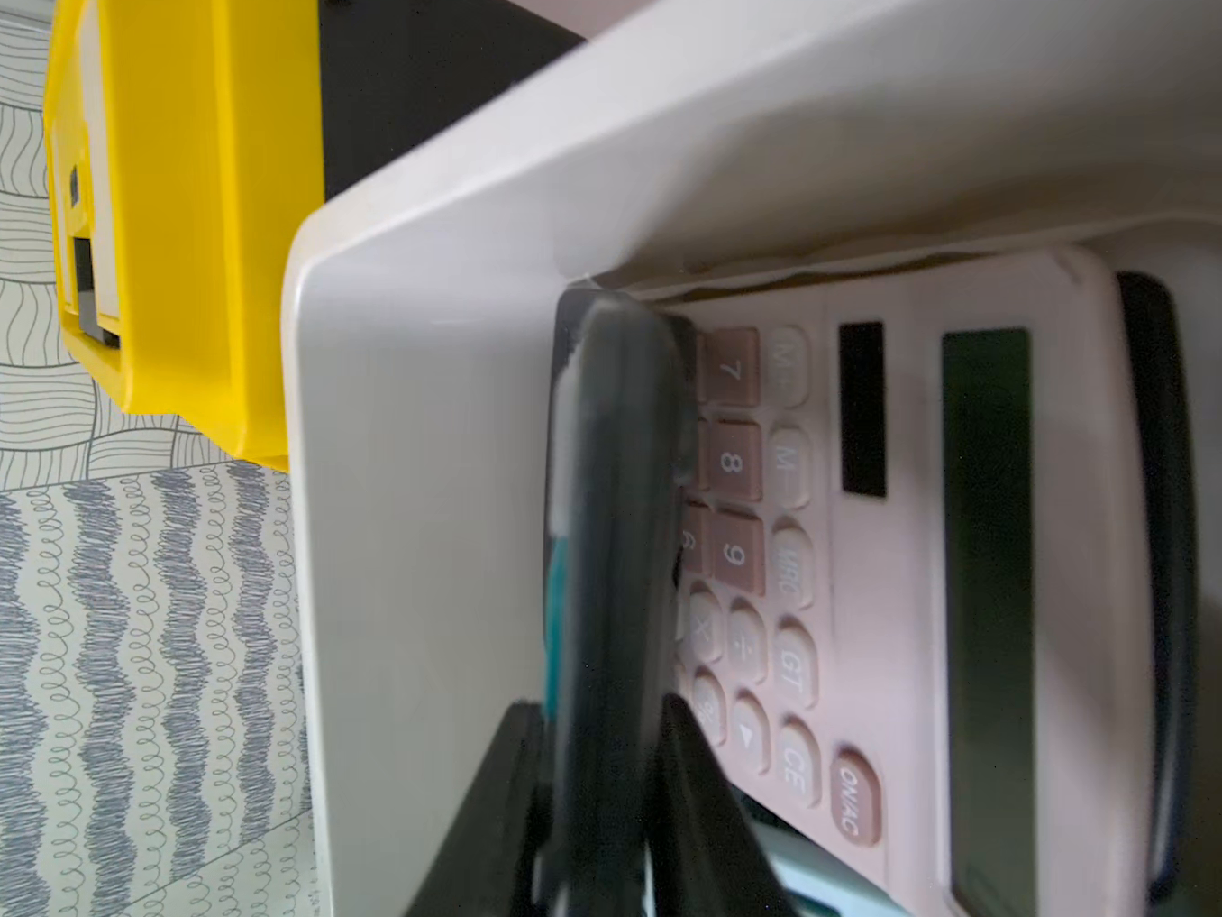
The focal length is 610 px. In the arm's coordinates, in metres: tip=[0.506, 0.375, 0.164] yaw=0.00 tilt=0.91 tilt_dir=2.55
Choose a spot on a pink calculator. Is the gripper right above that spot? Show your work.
Pink calculator: at (854, 560)
Going straight down, the gripper lands at: (774, 634)
Offset right in the image ≈ 0.018 m
Offset up in the image ≈ 0.019 m
Image right, in the arm's axes = (cos(yaw), sin(yaw)) = (cos(0.00), sin(0.00)) = (1.000, 0.000)
Image up, in the arm's axes = (-sin(yaw), cos(yaw)) = (0.000, 1.000)
Move = offset right × image right + offset up × image up = 0.018 × (1.000, 0.000) + 0.019 × (0.000, 1.000) = (0.018, 0.019) m
New position = tip + move = (0.506, 0.375) + (0.018, 0.019) = (0.524, 0.394) m
Distance to move = √(0.018² + 0.019²) = 0.026 m
Lined up (within 0.02 m)? 0.026 ≥ 0.02, so no
